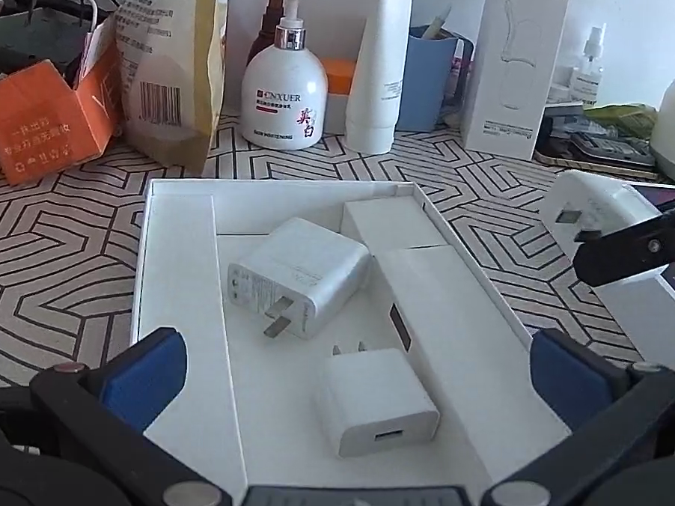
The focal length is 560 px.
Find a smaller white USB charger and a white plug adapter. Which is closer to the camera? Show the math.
Smaller white USB charger: pixel (376, 400), depth ≈ 21.4 cm
White plug adapter: pixel (298, 277), depth ≈ 27.4 cm
Compare the depths: 21.4 < 27.4
Answer: smaller white USB charger
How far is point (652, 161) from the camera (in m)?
0.574
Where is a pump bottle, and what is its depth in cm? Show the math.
Pixel: (283, 86)
Opposite edges: (247, 62), (324, 68)
Apparent size = √((324 - 247)² + (68 - 62)²) = 77 px
True size ≈ 6.8 cm
Distance from the camera = focal length · true size / apparent size = 560 · 6.8 / 77 = 49.5 cm
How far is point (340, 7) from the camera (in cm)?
56.3
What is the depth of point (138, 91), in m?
0.395
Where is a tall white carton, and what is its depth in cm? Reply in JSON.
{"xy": [518, 40], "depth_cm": 49.6}
